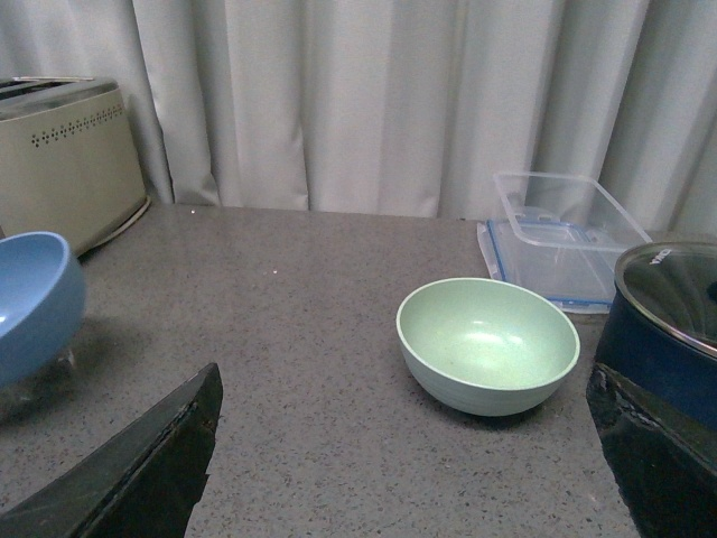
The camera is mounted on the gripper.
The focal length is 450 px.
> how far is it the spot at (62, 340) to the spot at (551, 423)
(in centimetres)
37.3 cm
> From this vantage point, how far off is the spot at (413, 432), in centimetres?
32.8 cm
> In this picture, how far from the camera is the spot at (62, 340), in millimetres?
332 mm
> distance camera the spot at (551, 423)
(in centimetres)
33.4 cm
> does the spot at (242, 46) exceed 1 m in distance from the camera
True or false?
false
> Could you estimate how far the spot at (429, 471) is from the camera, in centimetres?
29.9 cm
